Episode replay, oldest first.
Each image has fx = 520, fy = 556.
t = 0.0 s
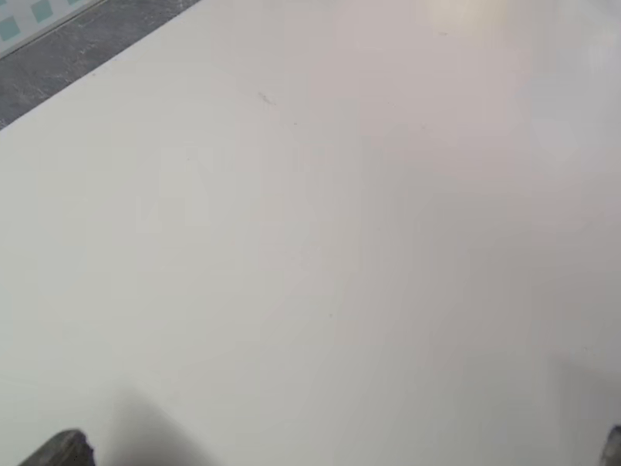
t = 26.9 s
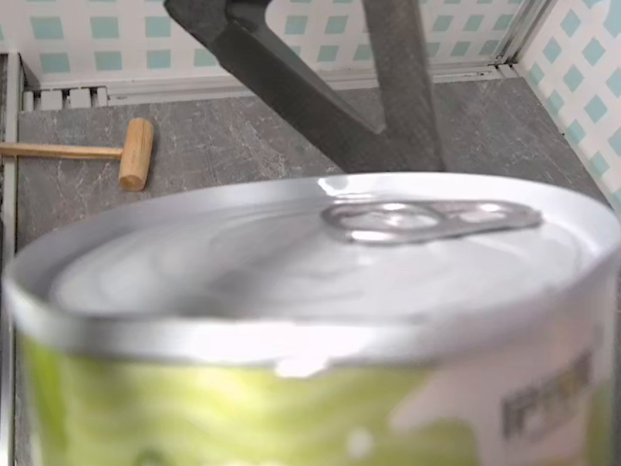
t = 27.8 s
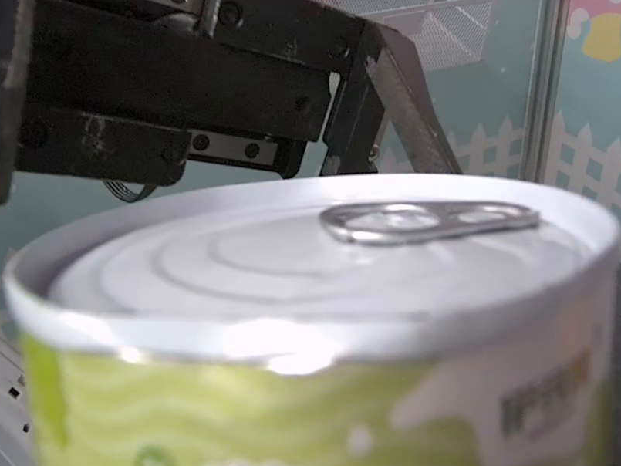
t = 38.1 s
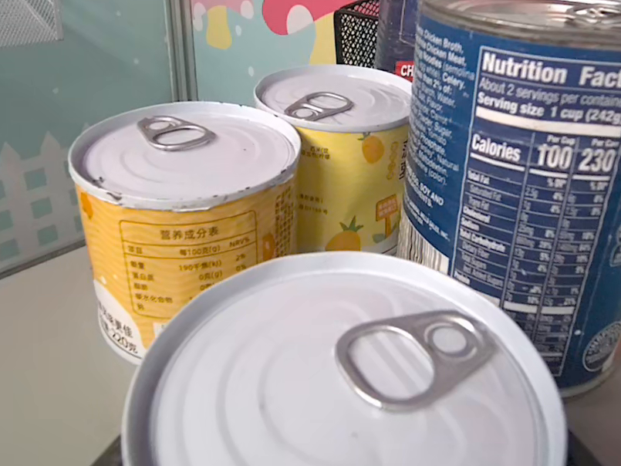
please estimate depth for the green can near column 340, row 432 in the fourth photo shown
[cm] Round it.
9 cm
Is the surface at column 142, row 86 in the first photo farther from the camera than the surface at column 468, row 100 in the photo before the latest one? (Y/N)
N
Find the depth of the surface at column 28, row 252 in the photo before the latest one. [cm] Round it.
7 cm
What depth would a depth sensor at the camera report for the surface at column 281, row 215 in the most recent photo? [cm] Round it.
17 cm
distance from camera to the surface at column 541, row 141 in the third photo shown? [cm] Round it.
91 cm
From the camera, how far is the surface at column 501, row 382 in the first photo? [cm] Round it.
12 cm
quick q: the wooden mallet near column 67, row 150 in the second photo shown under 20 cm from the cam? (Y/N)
N
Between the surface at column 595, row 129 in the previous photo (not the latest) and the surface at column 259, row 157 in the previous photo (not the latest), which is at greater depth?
The surface at column 595, row 129 in the previous photo (not the latest)
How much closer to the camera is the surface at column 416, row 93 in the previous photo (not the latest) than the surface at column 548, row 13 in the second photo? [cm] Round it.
62 cm
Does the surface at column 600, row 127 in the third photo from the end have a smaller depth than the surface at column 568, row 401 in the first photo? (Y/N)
N
